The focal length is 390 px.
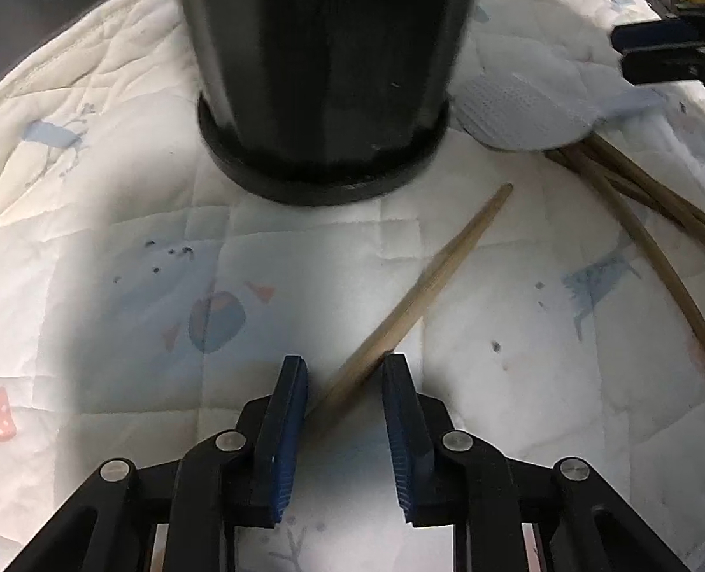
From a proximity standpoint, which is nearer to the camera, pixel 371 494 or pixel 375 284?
pixel 371 494

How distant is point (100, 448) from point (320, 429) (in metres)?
0.08

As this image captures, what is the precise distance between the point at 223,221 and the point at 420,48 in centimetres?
9.6

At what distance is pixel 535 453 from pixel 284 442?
94mm

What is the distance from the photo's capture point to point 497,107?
177 mm

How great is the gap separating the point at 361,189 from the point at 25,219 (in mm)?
162

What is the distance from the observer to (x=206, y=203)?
14.7 centimetres

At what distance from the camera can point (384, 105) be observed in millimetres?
112

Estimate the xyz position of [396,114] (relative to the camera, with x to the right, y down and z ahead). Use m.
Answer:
(0.014, -0.055, 0.118)

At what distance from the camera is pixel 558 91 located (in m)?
0.19

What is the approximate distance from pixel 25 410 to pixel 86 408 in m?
0.03

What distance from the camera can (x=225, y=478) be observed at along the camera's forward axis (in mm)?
68

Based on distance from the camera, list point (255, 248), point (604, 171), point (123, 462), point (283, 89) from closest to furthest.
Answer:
point (123, 462) → point (283, 89) → point (255, 248) → point (604, 171)

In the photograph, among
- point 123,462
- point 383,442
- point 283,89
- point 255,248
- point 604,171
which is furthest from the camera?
point 604,171

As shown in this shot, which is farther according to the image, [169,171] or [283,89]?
[169,171]

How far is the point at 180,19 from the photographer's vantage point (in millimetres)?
170

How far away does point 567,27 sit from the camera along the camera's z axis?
0.712 feet

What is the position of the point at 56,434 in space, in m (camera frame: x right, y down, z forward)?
(-0.113, 0.059, 0.111)

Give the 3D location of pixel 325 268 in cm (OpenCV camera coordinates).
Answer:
(-1.0, -0.6, 14.1)

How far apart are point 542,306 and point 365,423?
8.1 centimetres

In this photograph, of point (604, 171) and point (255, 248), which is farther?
point (604, 171)

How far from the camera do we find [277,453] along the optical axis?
77 millimetres

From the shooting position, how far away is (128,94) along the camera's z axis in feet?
0.55
